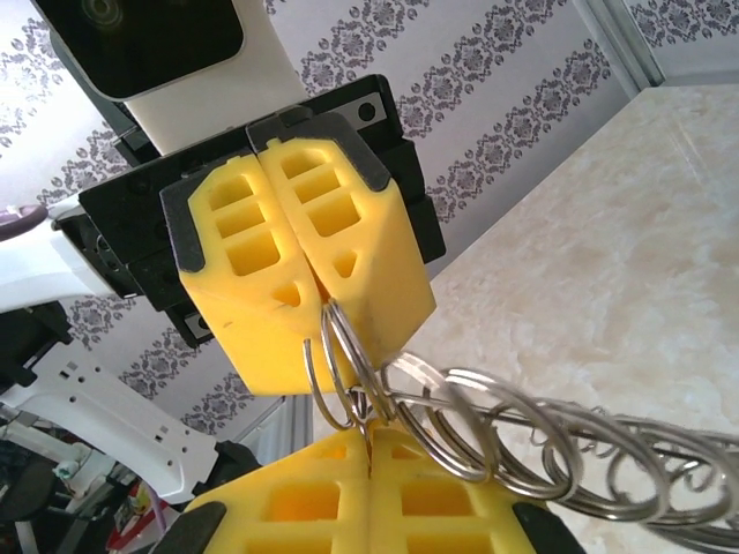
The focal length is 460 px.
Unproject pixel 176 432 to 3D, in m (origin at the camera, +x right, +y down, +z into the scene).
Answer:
(-0.198, 0.154, 0.462)

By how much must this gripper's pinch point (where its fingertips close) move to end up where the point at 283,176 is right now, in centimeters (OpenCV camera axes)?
(-2.2, -6.1, 1.8)

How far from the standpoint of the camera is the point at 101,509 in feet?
4.169

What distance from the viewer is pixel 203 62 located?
0.414 feet

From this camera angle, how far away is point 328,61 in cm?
65.2

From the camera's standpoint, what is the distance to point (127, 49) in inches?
4.57

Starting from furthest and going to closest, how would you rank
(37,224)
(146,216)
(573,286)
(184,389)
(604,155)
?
(184,389), (604,155), (573,286), (37,224), (146,216)

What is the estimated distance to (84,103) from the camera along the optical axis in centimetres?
62.4

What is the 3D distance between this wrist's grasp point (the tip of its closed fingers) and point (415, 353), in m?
0.542

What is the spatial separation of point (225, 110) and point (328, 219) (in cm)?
6.4

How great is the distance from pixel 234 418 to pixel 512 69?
75.9cm

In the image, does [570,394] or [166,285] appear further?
[570,394]

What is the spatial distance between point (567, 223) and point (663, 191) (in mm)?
114

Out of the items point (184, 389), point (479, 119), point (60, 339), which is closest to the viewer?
point (60, 339)

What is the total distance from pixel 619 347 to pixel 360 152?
373mm

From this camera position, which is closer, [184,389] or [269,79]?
[269,79]

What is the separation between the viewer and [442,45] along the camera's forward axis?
0.663 m

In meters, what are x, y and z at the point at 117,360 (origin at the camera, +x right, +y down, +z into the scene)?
(-0.434, 0.135, 0.774)

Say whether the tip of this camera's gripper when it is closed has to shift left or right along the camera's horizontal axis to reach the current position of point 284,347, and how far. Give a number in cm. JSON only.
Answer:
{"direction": "left", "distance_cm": 1.7}

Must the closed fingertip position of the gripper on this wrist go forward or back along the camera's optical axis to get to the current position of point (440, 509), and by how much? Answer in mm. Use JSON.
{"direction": "back", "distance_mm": 20}

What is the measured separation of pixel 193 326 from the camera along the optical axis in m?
0.162

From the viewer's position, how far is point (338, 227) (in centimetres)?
10.2

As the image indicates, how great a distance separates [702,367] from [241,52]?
37.3 cm

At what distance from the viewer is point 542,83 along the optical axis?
70.1 cm

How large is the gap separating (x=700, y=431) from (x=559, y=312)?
0.191m

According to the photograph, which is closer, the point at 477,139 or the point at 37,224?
the point at 37,224

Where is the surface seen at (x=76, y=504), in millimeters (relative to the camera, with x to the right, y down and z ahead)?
(-816, 622, 1251)
